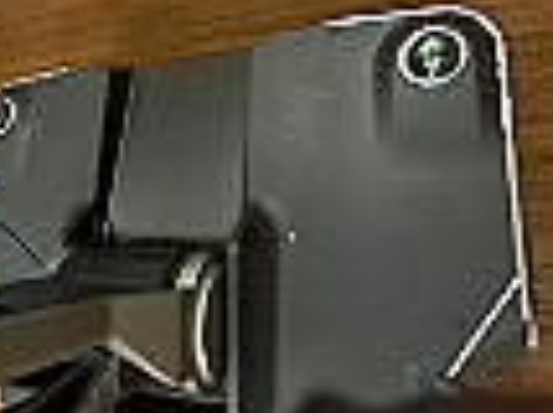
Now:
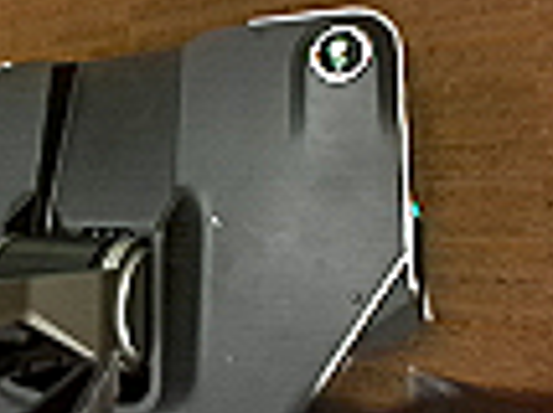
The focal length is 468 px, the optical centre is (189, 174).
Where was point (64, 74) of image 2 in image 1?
[121, 80]
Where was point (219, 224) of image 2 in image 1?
[297, 240]
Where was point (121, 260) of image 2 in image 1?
[197, 279]
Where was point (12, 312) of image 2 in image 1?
[96, 338]
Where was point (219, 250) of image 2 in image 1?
[298, 267]
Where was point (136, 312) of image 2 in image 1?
[213, 333]
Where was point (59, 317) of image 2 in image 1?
[140, 342]
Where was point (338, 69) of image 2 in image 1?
[430, 73]
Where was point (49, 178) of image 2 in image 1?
[106, 187]
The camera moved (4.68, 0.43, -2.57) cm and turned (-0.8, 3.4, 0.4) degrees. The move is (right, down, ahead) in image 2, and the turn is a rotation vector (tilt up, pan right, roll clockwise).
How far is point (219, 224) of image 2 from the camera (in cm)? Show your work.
Same point in image 1: (297, 240)
Lens distortion: small
Corrected for the turn = (297, 240) rotated by (0.8, -3.4, -0.4) degrees = (268, 232)
Disparity in x = 268 - 219 = 49 px
Pixels from centre = 268 - 189 = 79 px
Depth = (focal length * move right - pixels from centre * move ahead) / disparity = (468 * 4.68 - 79 * (-2.57)) / 49 = (2190.24 - (-203.03)) / 49 = 2393.27 / 49 = 48.8 cm
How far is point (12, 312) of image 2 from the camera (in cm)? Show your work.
Same point in image 1: (96, 338)
Lens distortion: small
Corrected for the turn = (96, 338) rotated by (0.8, -3.4, -0.4) degrees = (68, 334)
Disparity in x = 68 - 12 = 56 px
Pixels from centre = 68 - 189 = -121 px
Depth = (focal length * move right - pixels from centre * move ahead) / disparity = (468 * 4.68 - (-121) * (-2.57)) / 56 = (2190.24 - 310.97) / 56 = 1879.27 / 56 = 33.6 cm
